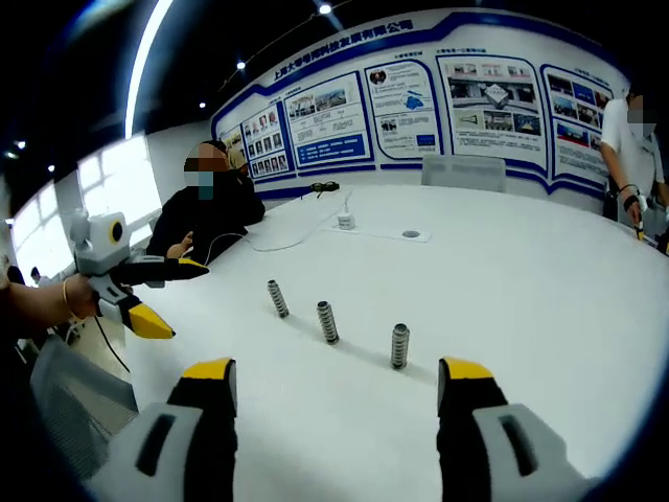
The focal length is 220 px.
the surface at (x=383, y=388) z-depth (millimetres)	183
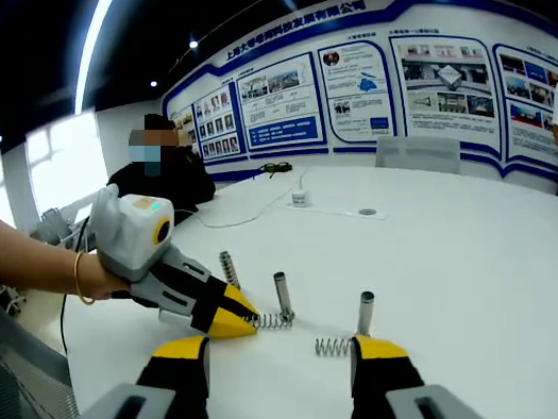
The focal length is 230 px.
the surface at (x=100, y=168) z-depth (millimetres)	3378
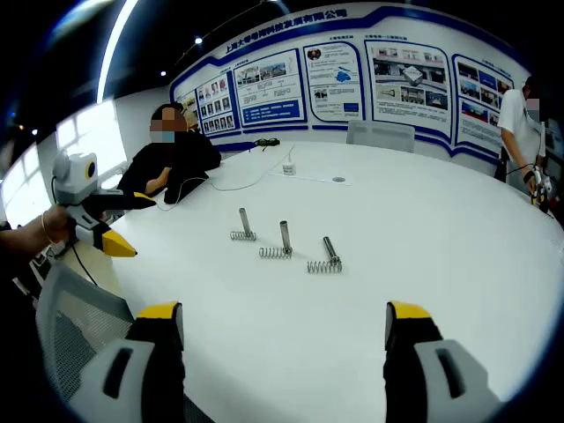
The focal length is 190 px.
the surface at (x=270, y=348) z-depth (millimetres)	171
